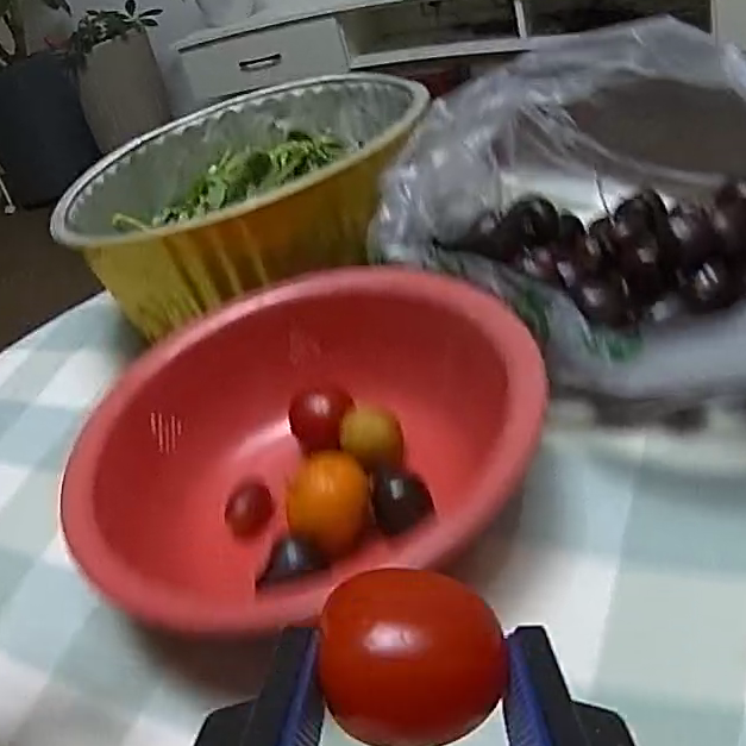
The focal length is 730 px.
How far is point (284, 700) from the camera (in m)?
0.097
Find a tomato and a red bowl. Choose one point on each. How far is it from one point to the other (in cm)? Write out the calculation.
Tomato: pixel (411, 659), depth ≈ 10.6 cm
Red bowl: pixel (193, 424), depth ≈ 33.2 cm
Difference across the image ≈ 11.3 cm
Depth difference = 33.2 - 10.6 = 22.6 cm
Distance = sqrt(difference across the image^2 + depth difference^2) = sqrt(11.3^2 + 22.6^2) = 25.3 cm
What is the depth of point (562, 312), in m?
0.268
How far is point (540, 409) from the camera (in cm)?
24.3
